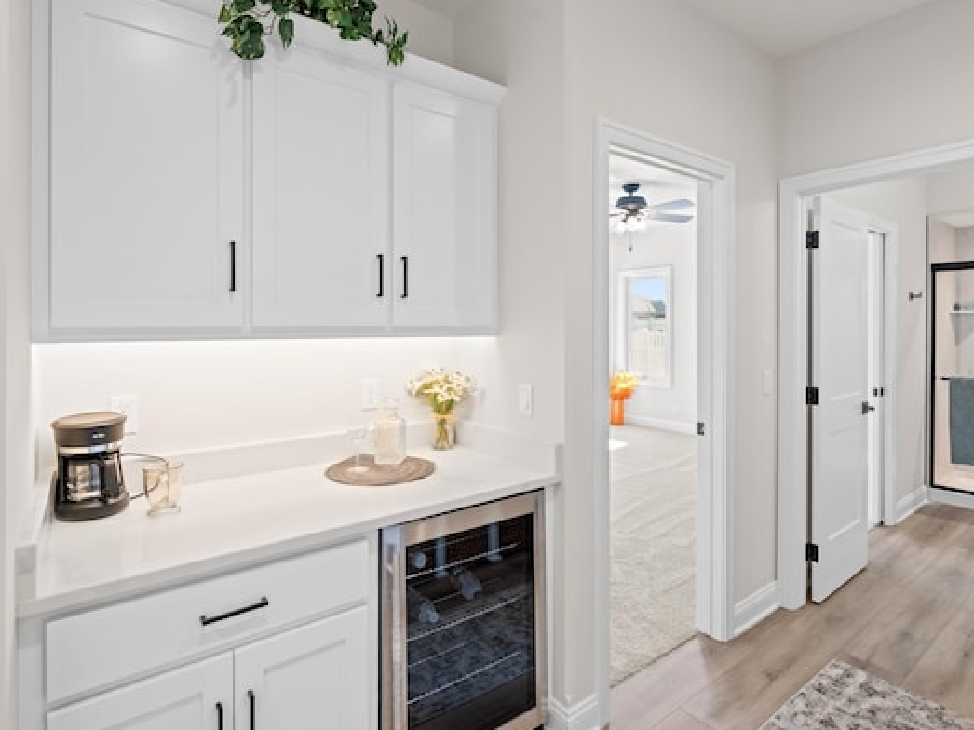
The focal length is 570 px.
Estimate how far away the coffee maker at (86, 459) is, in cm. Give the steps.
Endpoints: (88, 412), (88, 520)
Physical size ≈ 29.5 cm
Size in the image = 520 − 412 = 108 px
Depth = focal length × physical size ÷ size in the image = 570 × 29.5 ÷ 108 = 155.7 cm
